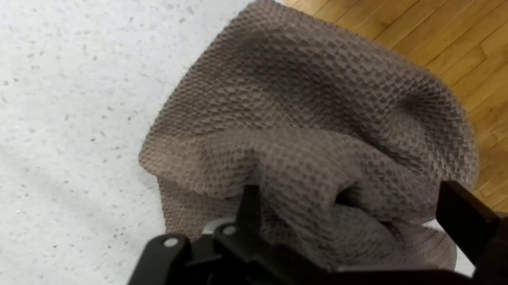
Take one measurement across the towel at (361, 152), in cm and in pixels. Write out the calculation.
True span ≈ 16.9 cm
Opposite edges: (165, 103), (475, 181)
Span in the image = √((475 − 165)² + (181 − 103)²) = 320 px
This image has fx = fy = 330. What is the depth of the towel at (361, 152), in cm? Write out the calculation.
Depth = focal length × true span / span in the image = 330 × 16.9 / 320 = 17.4 cm
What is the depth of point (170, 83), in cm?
18.3
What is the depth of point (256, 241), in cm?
10.7
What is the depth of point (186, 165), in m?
0.173
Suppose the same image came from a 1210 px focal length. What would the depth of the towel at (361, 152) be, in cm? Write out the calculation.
Depth = focal length × true span / span in the image = 1210 × 16.9 / 320 = 63.9 cm
